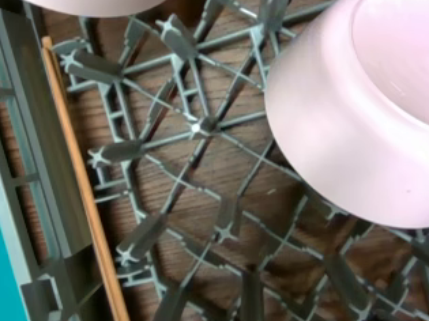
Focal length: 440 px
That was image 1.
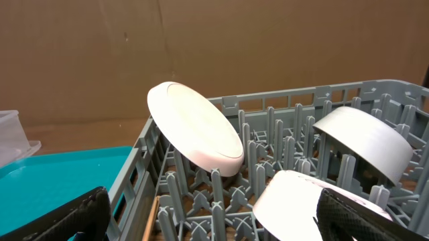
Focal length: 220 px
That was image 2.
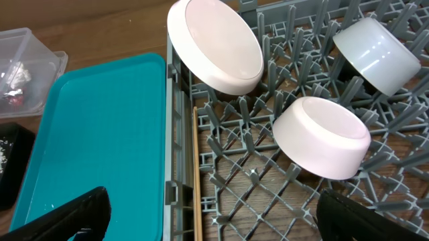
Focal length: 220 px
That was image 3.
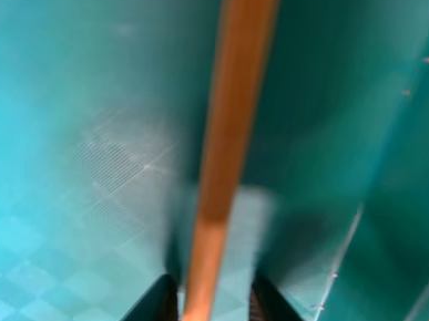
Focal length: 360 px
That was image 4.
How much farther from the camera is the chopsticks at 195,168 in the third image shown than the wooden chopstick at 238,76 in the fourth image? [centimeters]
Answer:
28.7 centimeters
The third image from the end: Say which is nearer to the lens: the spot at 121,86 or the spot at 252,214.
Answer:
the spot at 252,214
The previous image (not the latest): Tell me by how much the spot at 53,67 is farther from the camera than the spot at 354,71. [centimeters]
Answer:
20.3 centimeters
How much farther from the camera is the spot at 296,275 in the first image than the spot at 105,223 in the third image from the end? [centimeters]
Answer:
21.5 centimeters
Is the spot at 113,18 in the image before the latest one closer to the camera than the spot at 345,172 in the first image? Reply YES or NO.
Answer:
NO
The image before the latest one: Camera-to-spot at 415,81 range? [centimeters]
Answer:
35.3 centimeters
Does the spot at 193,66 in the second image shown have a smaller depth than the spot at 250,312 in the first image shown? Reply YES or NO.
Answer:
NO
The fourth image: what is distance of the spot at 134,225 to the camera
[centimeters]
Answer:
8.7 centimeters
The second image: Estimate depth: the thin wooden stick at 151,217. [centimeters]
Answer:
29.0 centimeters
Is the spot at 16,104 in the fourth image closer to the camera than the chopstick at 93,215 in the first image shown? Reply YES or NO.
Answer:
YES
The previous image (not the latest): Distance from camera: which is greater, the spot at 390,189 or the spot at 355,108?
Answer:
the spot at 355,108
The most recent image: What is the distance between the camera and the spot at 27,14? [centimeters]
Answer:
6.3 centimeters
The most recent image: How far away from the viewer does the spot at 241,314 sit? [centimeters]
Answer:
10.3 centimeters
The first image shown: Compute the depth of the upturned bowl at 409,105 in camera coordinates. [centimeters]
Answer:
18.2 centimeters
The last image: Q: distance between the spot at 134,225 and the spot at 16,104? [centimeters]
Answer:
3.7 centimeters
